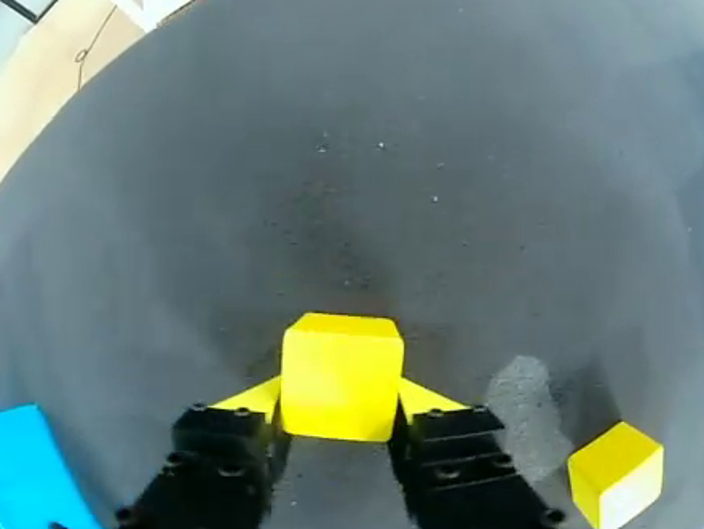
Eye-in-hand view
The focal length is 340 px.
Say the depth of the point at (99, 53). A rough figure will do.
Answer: 98 cm.
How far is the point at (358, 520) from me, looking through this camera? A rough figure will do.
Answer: 11 cm.
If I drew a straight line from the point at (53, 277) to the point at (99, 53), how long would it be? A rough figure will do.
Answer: 163 cm.
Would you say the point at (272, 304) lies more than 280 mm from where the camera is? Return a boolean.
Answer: False
